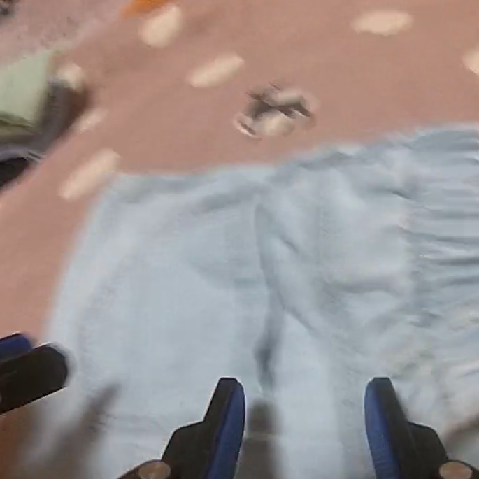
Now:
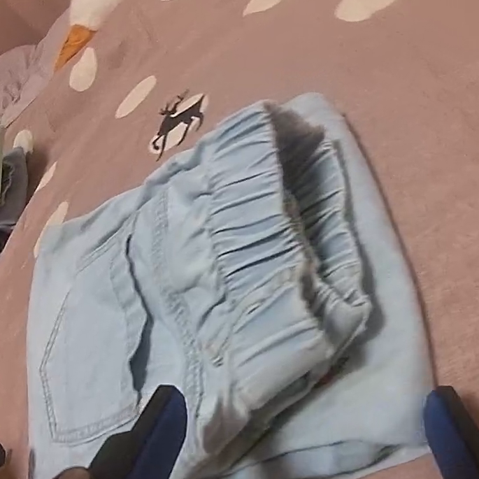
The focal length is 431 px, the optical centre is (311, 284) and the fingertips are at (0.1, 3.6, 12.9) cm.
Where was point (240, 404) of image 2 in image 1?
[444, 420]
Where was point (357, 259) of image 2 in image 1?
out of view
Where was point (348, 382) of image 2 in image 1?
out of view
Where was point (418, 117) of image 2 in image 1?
out of view
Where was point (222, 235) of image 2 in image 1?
[427, 241]
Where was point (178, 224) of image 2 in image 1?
[358, 216]
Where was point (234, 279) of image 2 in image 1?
[435, 291]
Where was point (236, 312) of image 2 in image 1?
[436, 326]
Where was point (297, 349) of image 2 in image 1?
out of view
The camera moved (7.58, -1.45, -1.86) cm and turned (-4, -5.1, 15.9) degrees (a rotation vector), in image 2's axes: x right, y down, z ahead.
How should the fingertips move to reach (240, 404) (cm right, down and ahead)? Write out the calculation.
Same point in image 1: (444, 420)
Lens distortion: noticeable, but triangulation still works here
Without the rotation = (444, 420) rotated by (4, 5.1, -15.9) degrees = (513, 345)
Disparity in x = 513 - 240 = 273 px
Pixels from centre = 513 - 311 = 202 px
Depth = (focal length * move right - pixels from centre * move ahead) / disparity = (431 * 7.58 - 202 * (-1.86)) / 273 = (3266.98 - (-375.72)) / 273 = 3642.7 / 273 = 13.3 cm
Right of the camera: about -2.3 cm
Down from the camera: about 3.9 cm
From the fingertips = (right, down, depth) - fingertips = (-2.3, 3.9, 13.3) - (0.1, 3.6, 12.9) = (-2.4, 0.3, 0.4) cm
Between the fingers? maybe
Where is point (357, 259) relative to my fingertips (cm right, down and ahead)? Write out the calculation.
Same point in image 1: out of view, so can't triangulate
Estimated depth: about 15.3 cm
Right of the camera = (x - centre x) * depth / focal length = (357 - 311) * 15.3 / 431 = 1.6 cm
Down from the camera = (y - centre y) * depth / focal length = (259 - 284) * 15.3 / 431 = -0.9 cm
From the fingertips = (right, down, depth) - fingertips = (1.6, -0.9, 15.3) - (0.1, 3.6, 12.9) = (1.5, -4.5, 2.4) cm
Between the fingers? no
